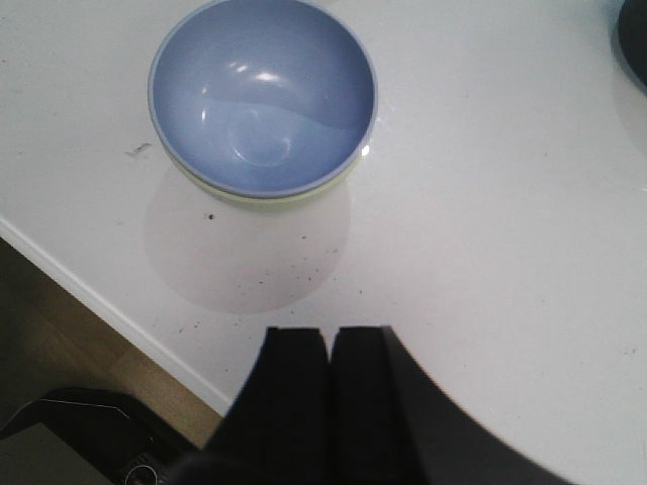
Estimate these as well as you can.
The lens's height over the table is 31.5 centimetres.
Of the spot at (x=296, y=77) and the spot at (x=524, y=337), the spot at (x=296, y=77) is higher.
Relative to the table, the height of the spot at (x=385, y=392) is 21.8 centimetres.
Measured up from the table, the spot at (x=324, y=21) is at 7.3 centimetres.
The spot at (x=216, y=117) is 2.9 centimetres above the table.
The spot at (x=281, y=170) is 1.7 centimetres above the table.
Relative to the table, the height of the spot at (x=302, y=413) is 22.4 centimetres.
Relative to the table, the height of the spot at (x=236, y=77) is 3.8 centimetres.
